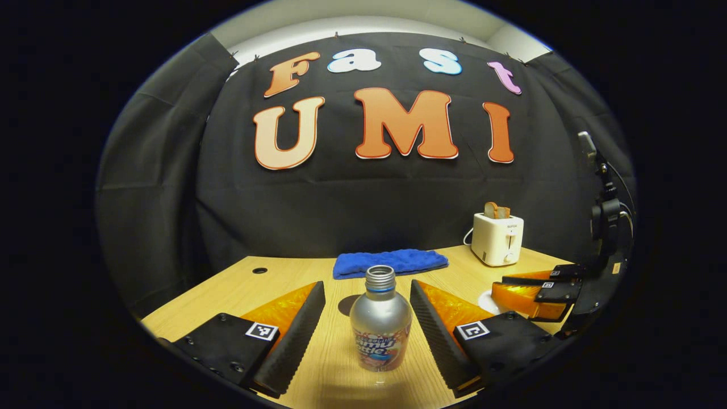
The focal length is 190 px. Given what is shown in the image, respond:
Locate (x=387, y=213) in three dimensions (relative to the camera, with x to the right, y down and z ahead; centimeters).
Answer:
(8.3, 2.0, 60.0)

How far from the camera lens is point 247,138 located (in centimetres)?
56.9

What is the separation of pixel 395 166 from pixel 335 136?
0.744 feet

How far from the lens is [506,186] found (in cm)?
53.3

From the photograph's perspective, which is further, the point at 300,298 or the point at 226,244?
the point at 226,244

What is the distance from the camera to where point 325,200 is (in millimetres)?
595

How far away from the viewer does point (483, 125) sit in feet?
1.733

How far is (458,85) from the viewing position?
500 millimetres

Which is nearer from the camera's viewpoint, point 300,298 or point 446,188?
point 300,298

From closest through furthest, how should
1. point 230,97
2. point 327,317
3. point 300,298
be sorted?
1. point 300,298
2. point 327,317
3. point 230,97

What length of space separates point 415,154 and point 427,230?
304 millimetres

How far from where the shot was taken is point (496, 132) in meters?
0.516

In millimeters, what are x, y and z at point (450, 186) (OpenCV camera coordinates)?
(317, -87, 593)

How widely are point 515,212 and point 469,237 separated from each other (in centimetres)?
22.8

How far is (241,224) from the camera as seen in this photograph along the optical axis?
0.614m

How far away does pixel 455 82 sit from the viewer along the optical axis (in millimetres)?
498

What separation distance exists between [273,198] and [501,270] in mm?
786

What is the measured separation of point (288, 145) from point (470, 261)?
0.762 meters

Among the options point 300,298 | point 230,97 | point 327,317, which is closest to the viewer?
point 300,298

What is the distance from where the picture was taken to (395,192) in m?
0.585

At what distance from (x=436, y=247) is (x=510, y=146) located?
1.852 ft

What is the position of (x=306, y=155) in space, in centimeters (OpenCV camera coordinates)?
(-18.7, -19.9, 56.8)

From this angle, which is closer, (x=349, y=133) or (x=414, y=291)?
(x=414, y=291)
